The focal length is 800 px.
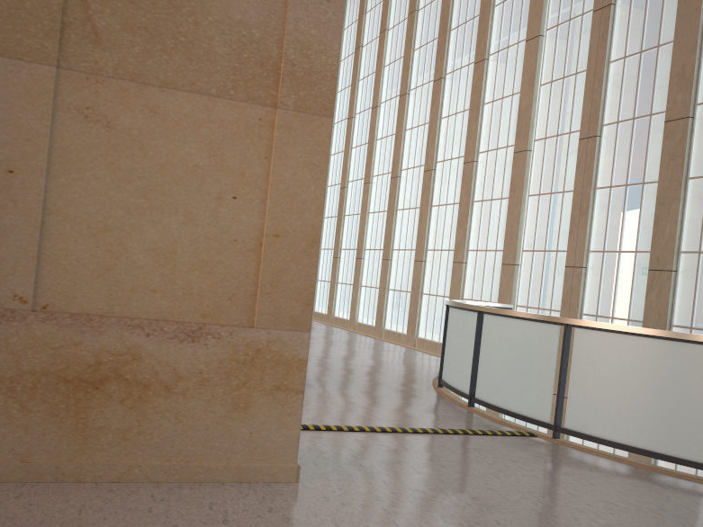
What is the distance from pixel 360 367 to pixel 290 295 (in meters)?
10.8

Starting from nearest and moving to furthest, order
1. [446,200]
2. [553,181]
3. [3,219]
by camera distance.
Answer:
1. [3,219]
2. [553,181]
3. [446,200]

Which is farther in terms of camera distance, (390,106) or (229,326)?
(390,106)

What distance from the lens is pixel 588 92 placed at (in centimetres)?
2159

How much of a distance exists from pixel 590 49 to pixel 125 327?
18.1 meters

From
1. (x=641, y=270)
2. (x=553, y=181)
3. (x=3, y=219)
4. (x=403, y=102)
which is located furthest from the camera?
(x=403, y=102)

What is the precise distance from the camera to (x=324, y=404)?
40.8 ft

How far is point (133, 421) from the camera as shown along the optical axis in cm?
710

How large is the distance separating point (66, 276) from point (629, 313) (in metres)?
15.4

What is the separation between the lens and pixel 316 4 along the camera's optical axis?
7618 millimetres

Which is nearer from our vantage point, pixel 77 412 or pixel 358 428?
pixel 77 412

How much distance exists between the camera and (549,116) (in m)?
23.5

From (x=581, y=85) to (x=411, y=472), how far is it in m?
16.5

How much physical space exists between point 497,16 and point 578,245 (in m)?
9.94

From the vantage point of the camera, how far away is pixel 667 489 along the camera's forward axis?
8845 mm

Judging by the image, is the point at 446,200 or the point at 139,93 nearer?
the point at 139,93

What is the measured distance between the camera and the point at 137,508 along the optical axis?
636cm

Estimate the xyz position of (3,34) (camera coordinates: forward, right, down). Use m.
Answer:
(6.70, -2.86, -1.88)

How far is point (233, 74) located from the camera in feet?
24.2

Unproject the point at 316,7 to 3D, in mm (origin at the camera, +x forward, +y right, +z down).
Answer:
(7616, -328, -2414)

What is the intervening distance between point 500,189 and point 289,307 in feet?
62.7

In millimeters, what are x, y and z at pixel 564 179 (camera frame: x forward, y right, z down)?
(22350, 6015, -2370)

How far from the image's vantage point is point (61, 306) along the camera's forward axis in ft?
22.7
